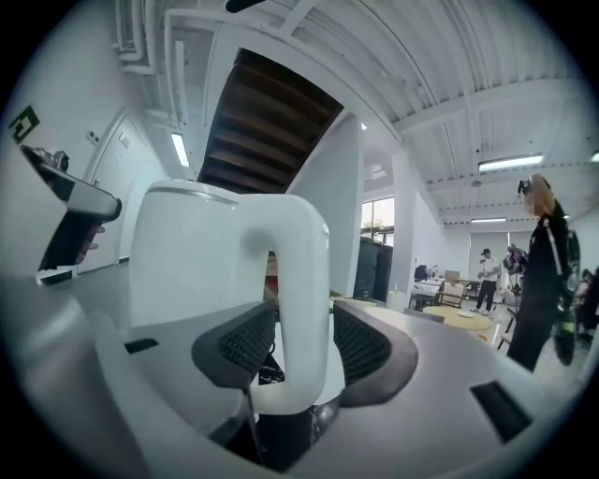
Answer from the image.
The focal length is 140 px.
Measured from the camera, the spot at <378, 123> is 1.33 metres away.
The camera is separated from the spot at <382, 277> by 1.71 metres.
Of the two, the spot at <316, 167> and the spot at <348, 271>, the farther is the spot at <316, 167>.
The actual distance between the spot at <347, 175> and the spot at <316, 167> is close to 0.64 metres.
Looking at the spot at <396, 170> and the spot at <341, 255>, what sits nearer the lens is the spot at <341, 255>.
